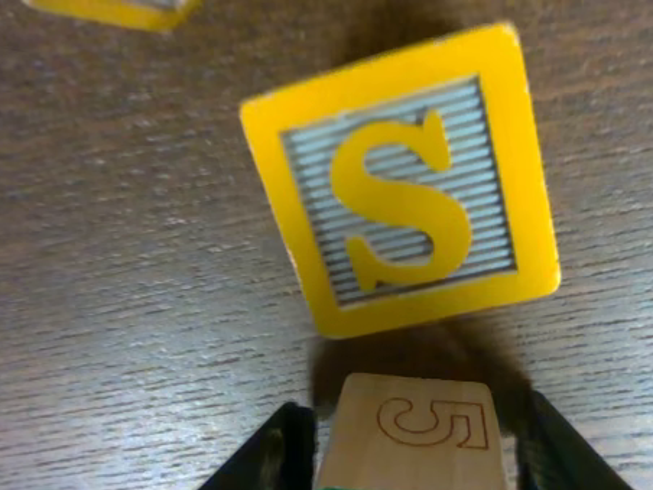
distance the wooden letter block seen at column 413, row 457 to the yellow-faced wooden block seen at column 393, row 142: 0.05 m.
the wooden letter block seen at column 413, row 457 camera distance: 0.08 m.
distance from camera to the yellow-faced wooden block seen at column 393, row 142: 0.05 m.
